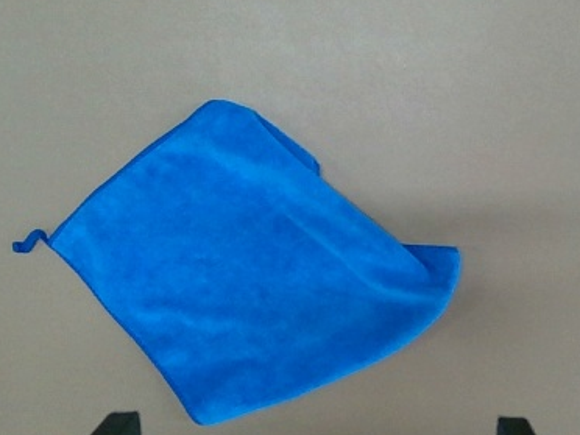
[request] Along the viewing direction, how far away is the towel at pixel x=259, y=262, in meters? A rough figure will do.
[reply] 0.56 m
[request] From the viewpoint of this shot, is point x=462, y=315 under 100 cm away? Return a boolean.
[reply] true
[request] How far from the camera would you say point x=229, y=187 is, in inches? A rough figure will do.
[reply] 22 in
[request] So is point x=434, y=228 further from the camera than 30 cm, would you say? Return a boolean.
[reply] true
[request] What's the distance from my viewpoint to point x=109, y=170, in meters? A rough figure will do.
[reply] 0.56 m
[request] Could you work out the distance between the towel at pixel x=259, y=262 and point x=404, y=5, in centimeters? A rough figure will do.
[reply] 26 cm
